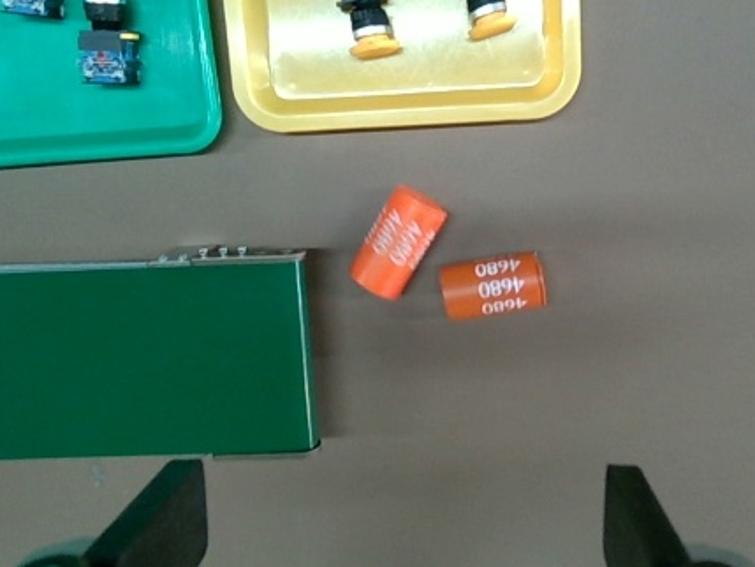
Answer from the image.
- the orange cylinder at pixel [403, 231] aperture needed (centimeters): 5
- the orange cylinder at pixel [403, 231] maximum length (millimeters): 87
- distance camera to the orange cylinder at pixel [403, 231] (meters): 0.53
